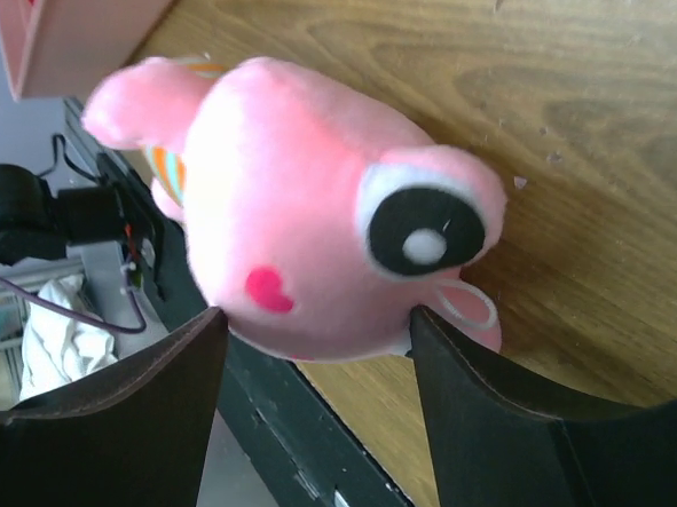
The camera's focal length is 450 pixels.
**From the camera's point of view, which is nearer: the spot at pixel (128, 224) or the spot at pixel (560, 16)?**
The spot at pixel (560, 16), by the look of it.

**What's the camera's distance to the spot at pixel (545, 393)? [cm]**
Roughly 7.5 cm from the viewpoint.

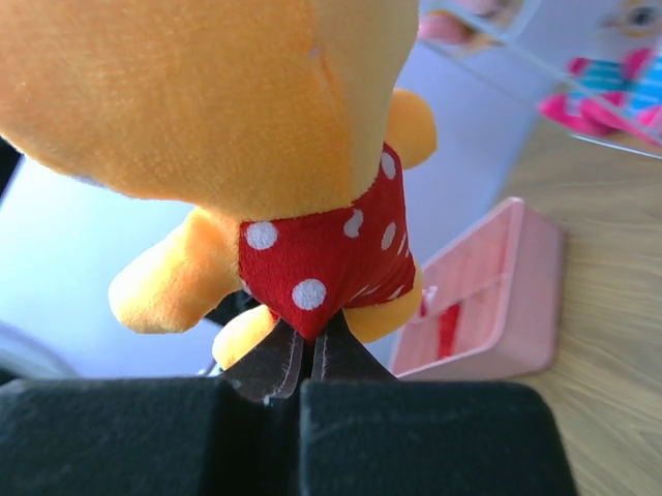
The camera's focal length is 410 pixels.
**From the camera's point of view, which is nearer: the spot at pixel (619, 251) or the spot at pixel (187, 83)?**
The spot at pixel (187, 83), by the look of it.

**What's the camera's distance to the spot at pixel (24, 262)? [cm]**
Roughly 81.8 cm from the viewpoint.

